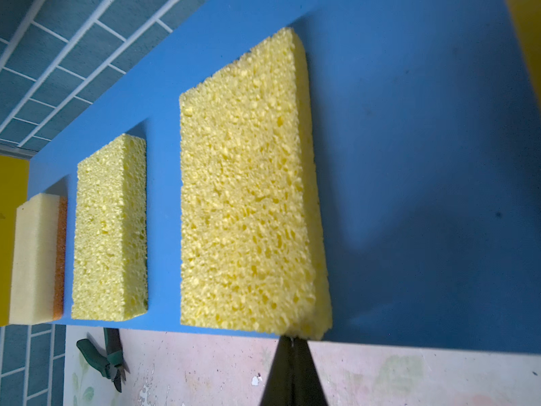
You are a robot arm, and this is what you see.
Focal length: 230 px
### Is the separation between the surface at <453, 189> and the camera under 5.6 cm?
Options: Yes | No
No

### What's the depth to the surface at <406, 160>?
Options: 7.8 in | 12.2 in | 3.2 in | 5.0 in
3.2 in

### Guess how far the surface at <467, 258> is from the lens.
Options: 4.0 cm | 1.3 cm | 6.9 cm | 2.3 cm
6.9 cm

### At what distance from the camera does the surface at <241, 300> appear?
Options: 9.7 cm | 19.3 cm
9.7 cm

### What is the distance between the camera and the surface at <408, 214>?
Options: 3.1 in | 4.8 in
3.1 in

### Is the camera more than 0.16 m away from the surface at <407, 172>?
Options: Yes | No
No

